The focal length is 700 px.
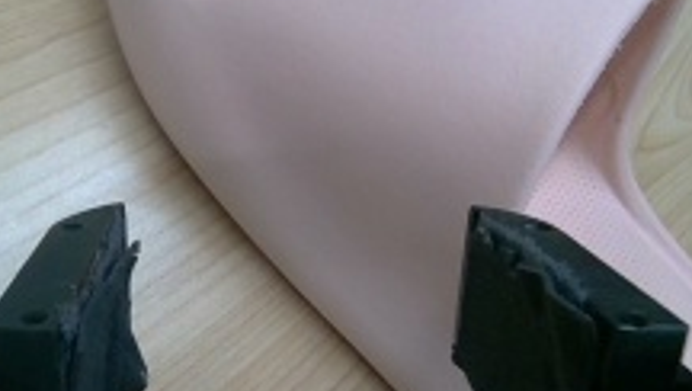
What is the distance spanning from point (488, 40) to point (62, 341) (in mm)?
110

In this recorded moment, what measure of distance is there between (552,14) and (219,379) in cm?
10.7

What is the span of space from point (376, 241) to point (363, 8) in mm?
51

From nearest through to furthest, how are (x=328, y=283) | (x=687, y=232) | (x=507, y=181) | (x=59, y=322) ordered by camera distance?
(x=59, y=322) → (x=507, y=181) → (x=328, y=283) → (x=687, y=232)

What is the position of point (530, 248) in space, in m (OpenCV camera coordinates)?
(0.023, 0.007, 0.094)

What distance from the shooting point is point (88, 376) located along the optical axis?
76 mm

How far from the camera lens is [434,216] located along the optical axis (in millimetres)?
151

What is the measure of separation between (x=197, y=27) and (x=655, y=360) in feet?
0.395

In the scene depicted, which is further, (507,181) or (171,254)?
(171,254)

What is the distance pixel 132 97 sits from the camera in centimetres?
18.2

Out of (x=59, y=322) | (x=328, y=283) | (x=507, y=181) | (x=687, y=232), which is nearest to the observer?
(x=59, y=322)

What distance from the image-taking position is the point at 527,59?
147 mm

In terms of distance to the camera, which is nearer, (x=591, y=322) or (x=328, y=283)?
(x=591, y=322)

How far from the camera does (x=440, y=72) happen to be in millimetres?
150

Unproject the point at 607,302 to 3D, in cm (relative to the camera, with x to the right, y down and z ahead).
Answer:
(2.8, 1.2, 8.1)

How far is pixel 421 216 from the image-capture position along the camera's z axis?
6.00 inches

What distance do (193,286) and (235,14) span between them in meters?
0.065

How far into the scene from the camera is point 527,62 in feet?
0.481

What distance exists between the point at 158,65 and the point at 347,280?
70mm

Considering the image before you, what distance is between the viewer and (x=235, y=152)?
164 millimetres

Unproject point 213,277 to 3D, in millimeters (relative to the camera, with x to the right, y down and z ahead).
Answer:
(-34, 21, 172)

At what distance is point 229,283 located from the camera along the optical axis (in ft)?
0.568

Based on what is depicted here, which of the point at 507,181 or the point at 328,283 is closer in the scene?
the point at 507,181
